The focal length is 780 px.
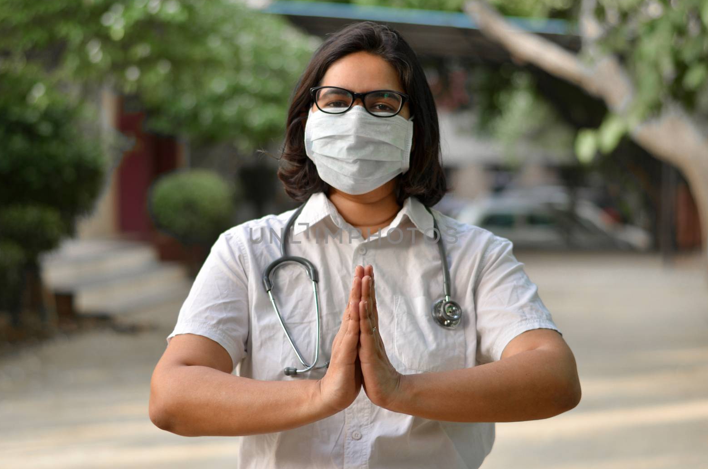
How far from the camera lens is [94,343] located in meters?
7.78

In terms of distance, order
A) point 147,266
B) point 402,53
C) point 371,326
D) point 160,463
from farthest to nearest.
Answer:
1. point 147,266
2. point 160,463
3. point 402,53
4. point 371,326

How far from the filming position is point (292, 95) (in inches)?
71.8

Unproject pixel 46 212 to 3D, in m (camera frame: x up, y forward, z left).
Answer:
(0.21, 7.69, 3.04)

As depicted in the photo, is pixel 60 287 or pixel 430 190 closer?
pixel 430 190

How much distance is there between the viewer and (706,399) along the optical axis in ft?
19.5

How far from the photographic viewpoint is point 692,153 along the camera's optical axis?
7852 mm

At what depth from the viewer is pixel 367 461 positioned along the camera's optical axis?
1.57 metres

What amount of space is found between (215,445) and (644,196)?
594 inches

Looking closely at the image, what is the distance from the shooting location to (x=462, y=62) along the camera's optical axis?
17.2 metres

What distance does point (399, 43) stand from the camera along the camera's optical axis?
1.69 meters

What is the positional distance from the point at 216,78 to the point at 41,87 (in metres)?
1.61

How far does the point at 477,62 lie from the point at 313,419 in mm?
16659

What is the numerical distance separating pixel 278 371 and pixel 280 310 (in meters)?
0.13

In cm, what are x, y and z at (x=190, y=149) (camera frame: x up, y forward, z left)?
(165, 1503, 317)

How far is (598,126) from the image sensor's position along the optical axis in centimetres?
1720

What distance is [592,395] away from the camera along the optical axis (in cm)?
596

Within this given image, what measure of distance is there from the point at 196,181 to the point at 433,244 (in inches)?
438

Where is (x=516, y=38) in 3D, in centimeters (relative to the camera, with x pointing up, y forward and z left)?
(253, 1003, -210)

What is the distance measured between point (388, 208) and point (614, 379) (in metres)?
5.28

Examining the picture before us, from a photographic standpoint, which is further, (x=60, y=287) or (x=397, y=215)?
(x=60, y=287)

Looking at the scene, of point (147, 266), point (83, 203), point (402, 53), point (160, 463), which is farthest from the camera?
point (147, 266)

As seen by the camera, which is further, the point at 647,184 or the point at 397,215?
the point at 647,184
